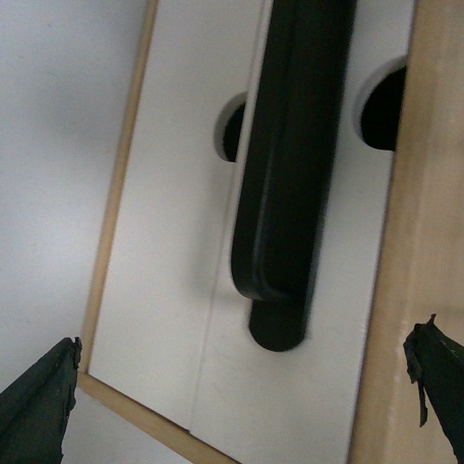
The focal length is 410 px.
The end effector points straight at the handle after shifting three centimetres to the right and two centimetres up.
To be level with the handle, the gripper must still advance eight centimetres.
